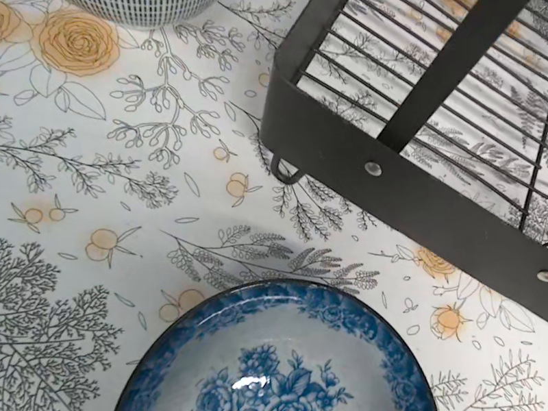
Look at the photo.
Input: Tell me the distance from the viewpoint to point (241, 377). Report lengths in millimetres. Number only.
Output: 200
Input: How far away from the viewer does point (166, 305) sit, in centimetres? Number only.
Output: 22.2
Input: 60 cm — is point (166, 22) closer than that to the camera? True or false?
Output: True.
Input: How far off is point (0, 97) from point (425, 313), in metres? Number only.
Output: 0.233
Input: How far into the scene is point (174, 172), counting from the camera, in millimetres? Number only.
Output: 249
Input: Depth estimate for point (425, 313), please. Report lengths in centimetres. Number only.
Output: 24.1
